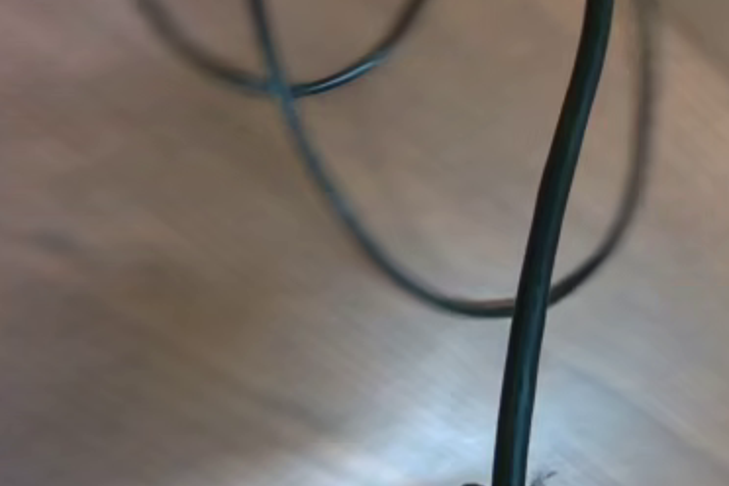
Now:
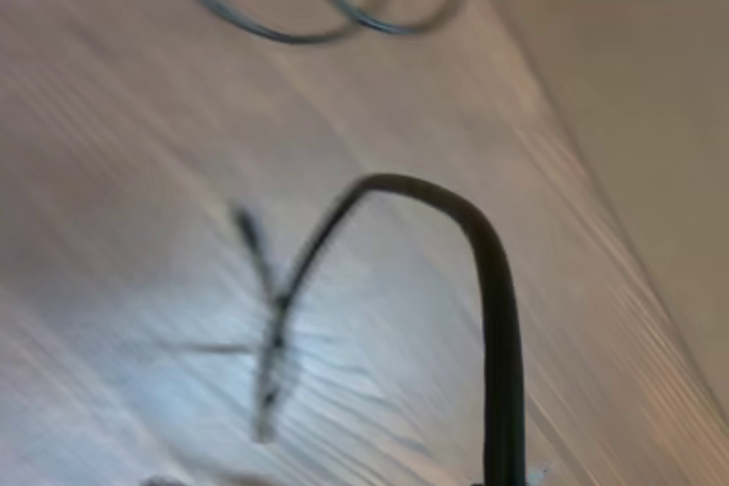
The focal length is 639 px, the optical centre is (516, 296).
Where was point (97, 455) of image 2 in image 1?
out of view
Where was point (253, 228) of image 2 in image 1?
out of view
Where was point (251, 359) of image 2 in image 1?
out of view
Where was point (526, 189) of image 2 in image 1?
out of view
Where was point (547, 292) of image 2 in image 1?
out of view
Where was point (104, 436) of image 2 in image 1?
out of view
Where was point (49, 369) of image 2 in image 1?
out of view
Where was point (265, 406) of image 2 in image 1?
out of view
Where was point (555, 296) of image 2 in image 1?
out of view
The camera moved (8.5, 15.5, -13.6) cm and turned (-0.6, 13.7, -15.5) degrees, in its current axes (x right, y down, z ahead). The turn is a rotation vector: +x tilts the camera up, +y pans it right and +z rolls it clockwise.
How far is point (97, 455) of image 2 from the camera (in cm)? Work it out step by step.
In image 1: out of view, so can't triangulate
Depth by eye ≈ 37.1 cm
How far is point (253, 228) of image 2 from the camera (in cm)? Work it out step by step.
In image 1: out of view, so can't triangulate
Depth by eye ≈ 41.2 cm
